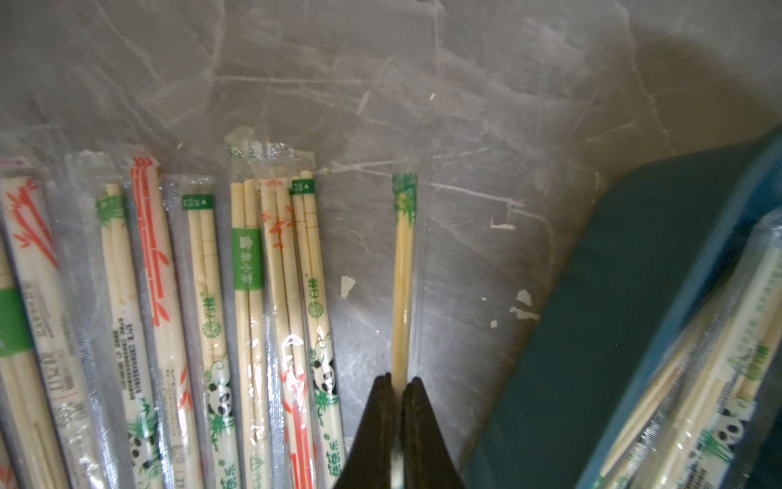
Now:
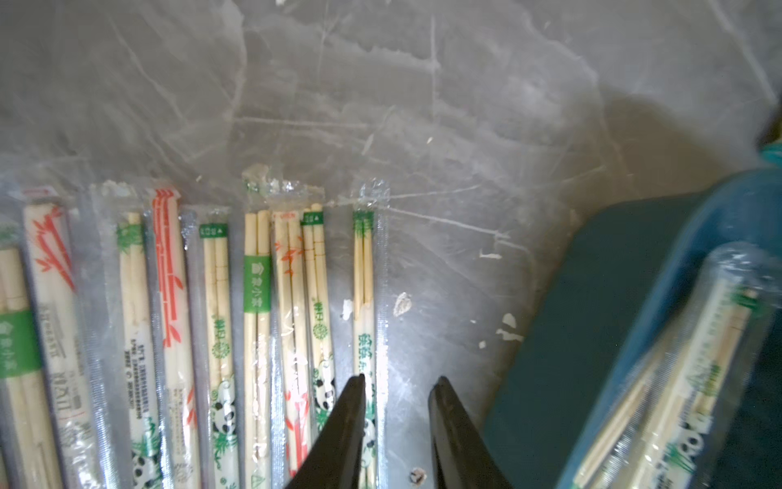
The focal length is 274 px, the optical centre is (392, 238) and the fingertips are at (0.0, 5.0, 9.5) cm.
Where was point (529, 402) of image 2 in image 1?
[545, 385]
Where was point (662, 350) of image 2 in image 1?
[699, 329]
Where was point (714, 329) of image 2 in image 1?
[762, 305]
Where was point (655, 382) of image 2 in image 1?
[690, 365]
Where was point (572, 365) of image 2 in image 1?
[595, 344]
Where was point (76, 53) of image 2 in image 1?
[41, 9]
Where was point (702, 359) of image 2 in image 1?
[747, 339]
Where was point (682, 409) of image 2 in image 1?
[720, 394]
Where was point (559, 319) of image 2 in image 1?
[580, 294]
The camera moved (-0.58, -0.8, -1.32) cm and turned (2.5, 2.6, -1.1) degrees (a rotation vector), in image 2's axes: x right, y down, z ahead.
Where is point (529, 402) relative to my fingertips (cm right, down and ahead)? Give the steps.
Same point in image 1: (545, 385)
Lens distortion: small
Corrected for the turn = (545, 385) rotated by (-2.5, -2.6, 1.1) degrees = (530, 400)
Disparity in y = 400 - 402 = -2 px, too small to triangulate
Depth by eye ~ 13.1 cm
Right of the camera ~ 6.6 cm
Down from the camera ~ 7.4 cm
From the fingertips = (right, down, depth) - fingertips = (6.6, 7.4, 13.1) - (0.0, 5.0, 9.5) = (6.6, 2.4, 3.6) cm
Between the fingers? no
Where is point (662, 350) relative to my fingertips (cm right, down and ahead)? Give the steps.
Same point in image 1: (699, 329)
Lens distortion: small
Corrected for the turn = (699, 329) rotated by (-2.5, -2.6, 1.1) degrees = (675, 343)
Disparity in x = 675 - 662 = 13 px
Pixels from centre = 675 - 392 = 283 px
Depth = (focal length * move right - pixels from centre * move ahead) / disparity = (274 * (-0.58) - 283 * (-1.32)) / 13 = (-158.92 - (-373.56)) / 13 = 214.64 / 13 = 16.5 cm
Right of the camera ~ 16.3 cm
Down from the camera ~ 6.3 cm
From the fingertips = (right, down, depth) - fingertips = (16.3, 6.3, 16.5) - (0.0, 5.0, 9.5) = (16.3, 1.3, 7.0) cm
Between the fingers? no
